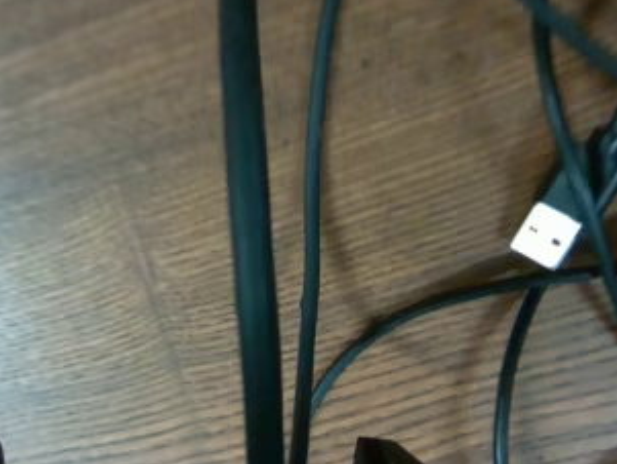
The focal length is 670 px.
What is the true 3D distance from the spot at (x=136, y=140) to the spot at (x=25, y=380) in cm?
8 centimeters

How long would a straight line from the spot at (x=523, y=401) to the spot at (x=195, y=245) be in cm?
10 centimeters

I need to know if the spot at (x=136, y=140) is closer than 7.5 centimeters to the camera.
nope

